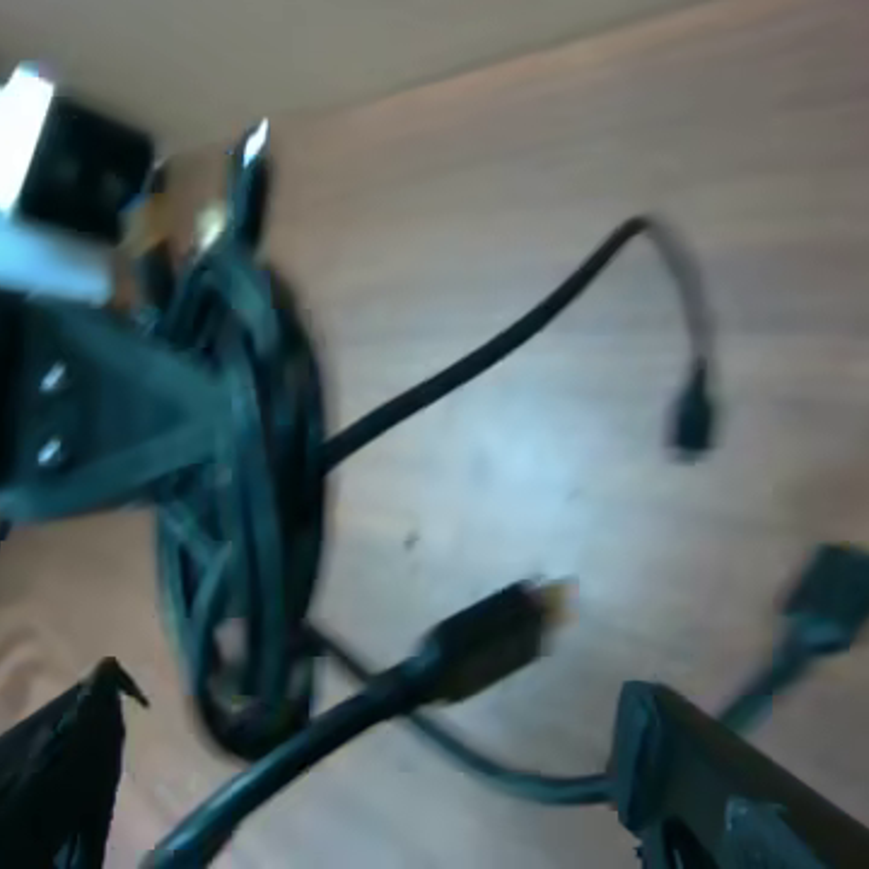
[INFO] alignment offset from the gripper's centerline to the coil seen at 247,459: 0.025 metres left and 0.004 metres up
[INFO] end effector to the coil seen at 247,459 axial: 0.063 metres
